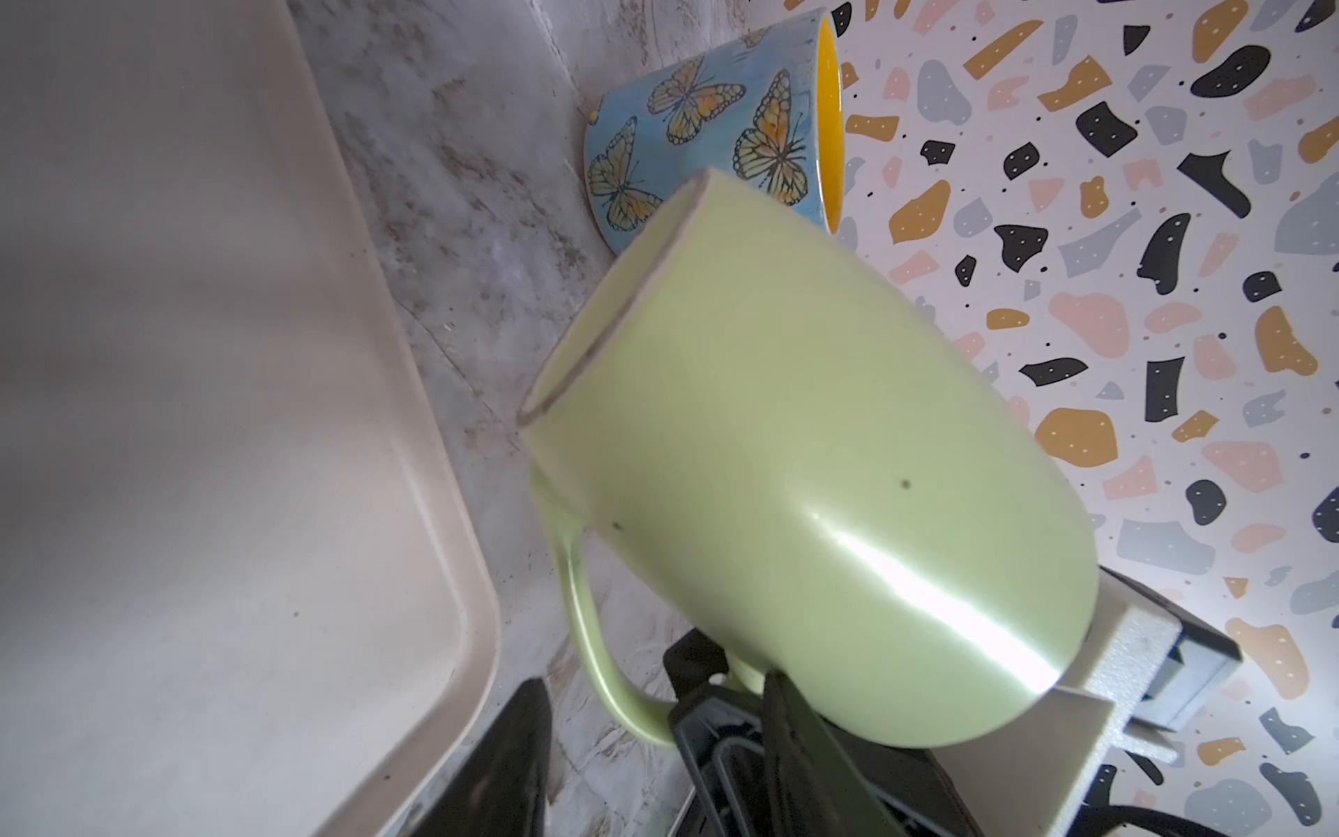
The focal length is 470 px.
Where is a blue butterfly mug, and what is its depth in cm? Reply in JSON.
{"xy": [741, 111], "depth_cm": 18.8}
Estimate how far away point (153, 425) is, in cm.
10.2
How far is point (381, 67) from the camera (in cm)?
14.3
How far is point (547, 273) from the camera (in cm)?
21.1
